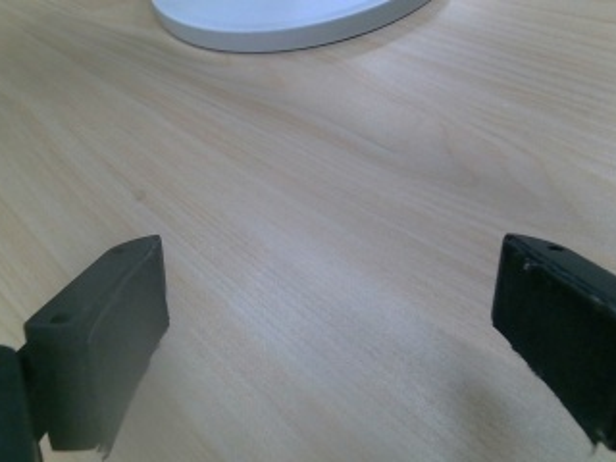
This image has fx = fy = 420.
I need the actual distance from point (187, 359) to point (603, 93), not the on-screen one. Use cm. 19.3
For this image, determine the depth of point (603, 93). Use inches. 6.9
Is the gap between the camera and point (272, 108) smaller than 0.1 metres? No.
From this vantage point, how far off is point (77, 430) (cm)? 6.6
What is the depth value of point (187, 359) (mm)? 135
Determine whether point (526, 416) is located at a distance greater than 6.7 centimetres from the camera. Yes.
